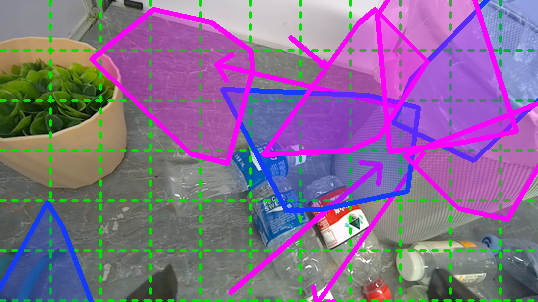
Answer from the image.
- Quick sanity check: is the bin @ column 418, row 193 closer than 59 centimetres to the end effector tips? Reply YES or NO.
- YES
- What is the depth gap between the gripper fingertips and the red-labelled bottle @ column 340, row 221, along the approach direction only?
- 20.4 centimetres
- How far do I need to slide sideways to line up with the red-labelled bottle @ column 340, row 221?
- right 6.5 centimetres
